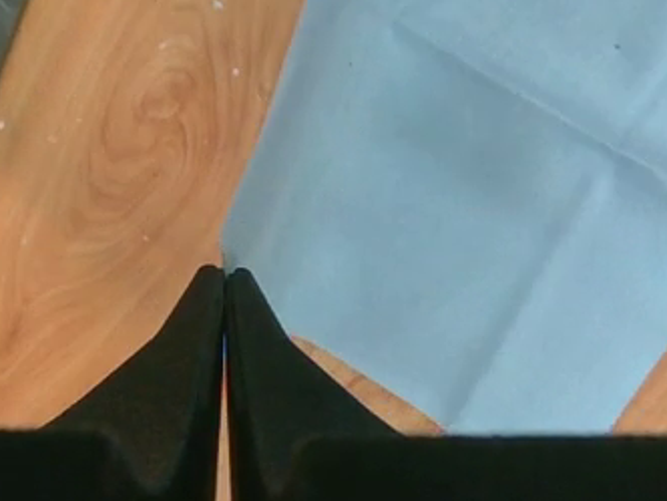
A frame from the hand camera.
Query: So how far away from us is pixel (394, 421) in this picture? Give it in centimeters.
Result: 20.8
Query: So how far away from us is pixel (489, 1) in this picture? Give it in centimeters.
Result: 18.3
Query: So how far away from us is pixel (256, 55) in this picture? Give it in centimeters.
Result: 19.8
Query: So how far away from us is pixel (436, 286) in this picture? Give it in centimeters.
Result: 19.8
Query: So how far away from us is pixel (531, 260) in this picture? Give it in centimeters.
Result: 19.2
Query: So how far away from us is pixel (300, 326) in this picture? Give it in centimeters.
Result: 20.9
